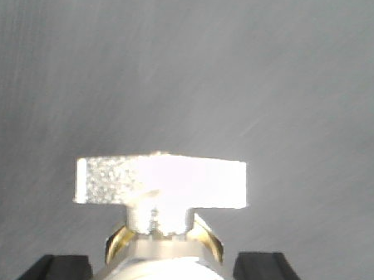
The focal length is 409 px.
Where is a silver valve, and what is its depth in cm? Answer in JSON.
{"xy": [161, 183], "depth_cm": 10.4}
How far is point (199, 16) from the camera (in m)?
0.248
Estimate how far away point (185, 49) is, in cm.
25.8
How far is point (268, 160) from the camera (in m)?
0.272
